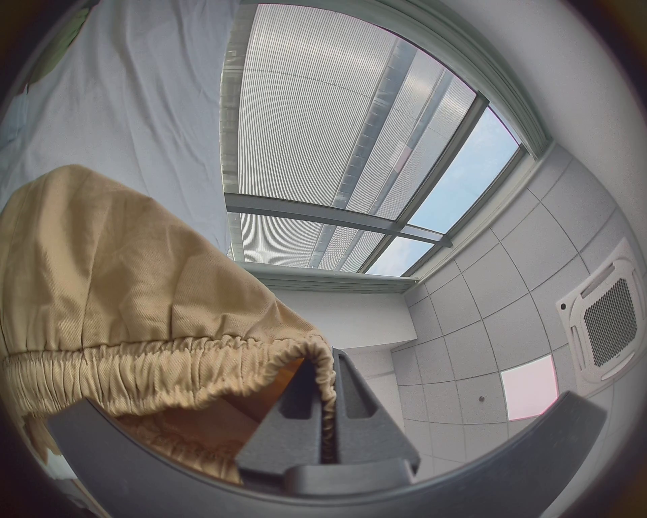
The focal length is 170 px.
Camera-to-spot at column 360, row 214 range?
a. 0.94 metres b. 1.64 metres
b
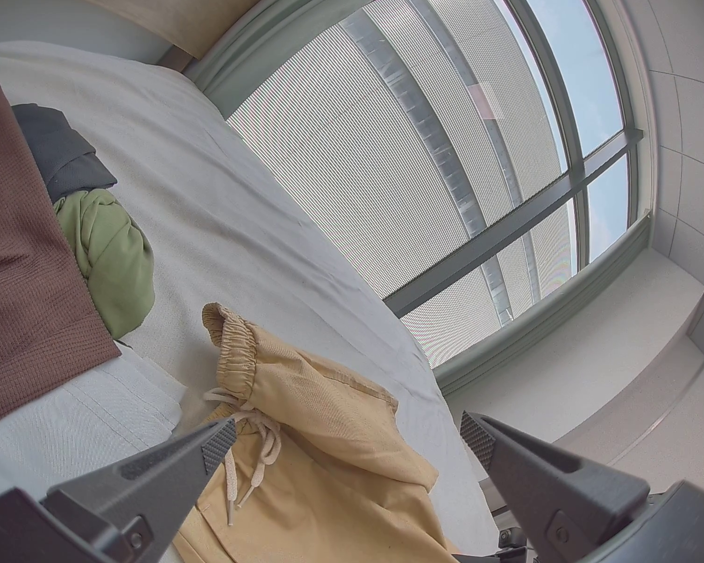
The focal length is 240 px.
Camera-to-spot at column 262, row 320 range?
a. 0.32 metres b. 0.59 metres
a
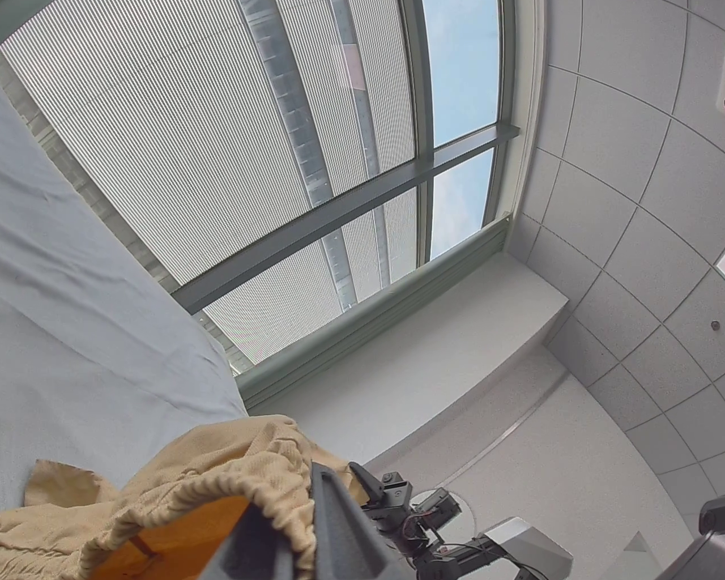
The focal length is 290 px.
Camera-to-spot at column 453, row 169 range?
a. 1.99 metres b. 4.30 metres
a
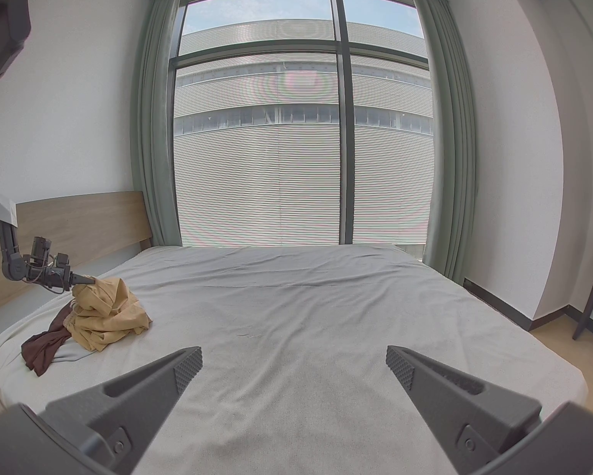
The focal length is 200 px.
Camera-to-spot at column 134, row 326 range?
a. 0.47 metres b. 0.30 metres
a
